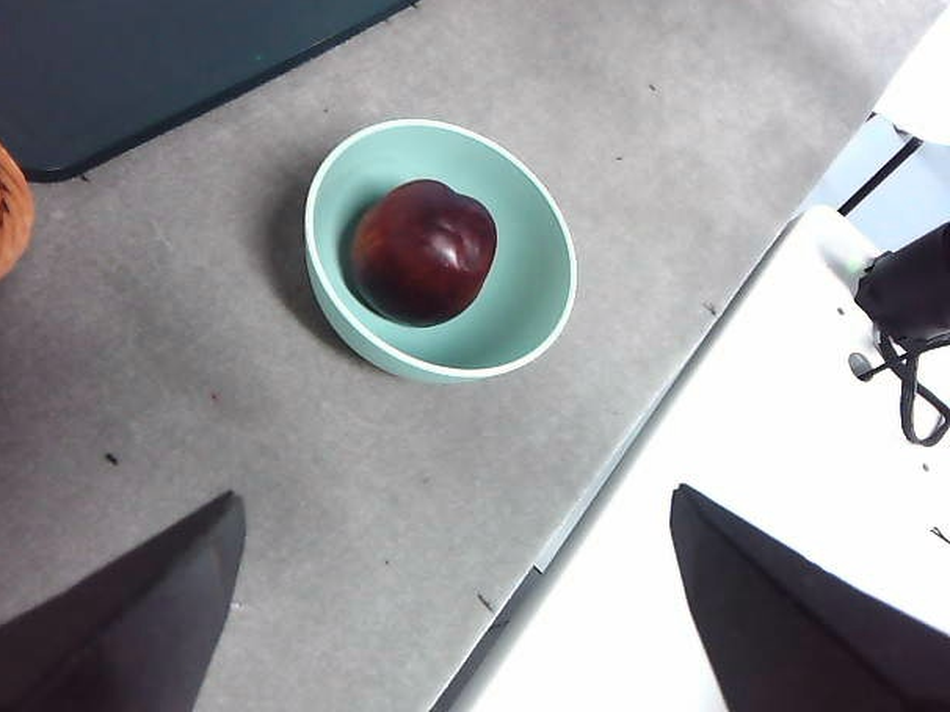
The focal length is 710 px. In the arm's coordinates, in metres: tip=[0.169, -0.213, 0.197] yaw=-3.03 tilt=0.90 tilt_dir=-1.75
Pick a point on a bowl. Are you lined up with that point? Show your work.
Bowl: pixel (516, 319)
Where the gripper would land, going straight down: (308, 623)
Gap right in the image ≈ 0.077 m
Gap up in the image ≈ 0.128 m
Image right, in the arm's axes = (cos(yaw), sin(yaw)) = (cos(-3.03), sin(-3.03)) = (-0.994, -0.111)
Image up, in the arm's axes = (-sin(yaw), cos(yaw)) = (0.111, -0.994)
Move = gap right * image right + gap up * image up = 0.077 * (-0.994, -0.111) + 0.128 * (0.111, -0.994) = (-0.062, -0.136) m
Target = tip + move = (0.169, -0.213) + (-0.062, -0.136) = (0.107, -0.349) m
Length of the move = sqrt((-0.062)^2 + (-0.136)^2) = 0.149 m
Lined up (within 0.02 m)? 0.149 >= 0.02, so no
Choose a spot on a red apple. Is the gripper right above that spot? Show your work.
Red apple: pixel (425, 240)
Where the gripper would land, going straight down: (308, 623)
Gap right in the image ≈ 0.024 m
Gap up in the image ≈ 0.138 m
Image right, in the arm's axes = (cos(yaw), sin(yaw)) = (cos(-3.03), sin(-3.03)) = (-0.994, -0.111)
Image up, in the arm's axes = (-sin(yaw), cos(yaw)) = (0.111, -0.994)
Move = gap right * image right + gap up * image up = 0.024 * (-0.994, -0.111) + 0.138 * (0.111, -0.994) = (-0.009, -0.140) m
Target = tip + move = (0.169, -0.213) + (-0.009, -0.140) = (0.160, -0.353) m
Length of the move = sqrt((-0.009)^2 + (-0.140)^2) = 0.140 m
Lined up (within 0.02 m)? 0.140 >= 0.02, so no
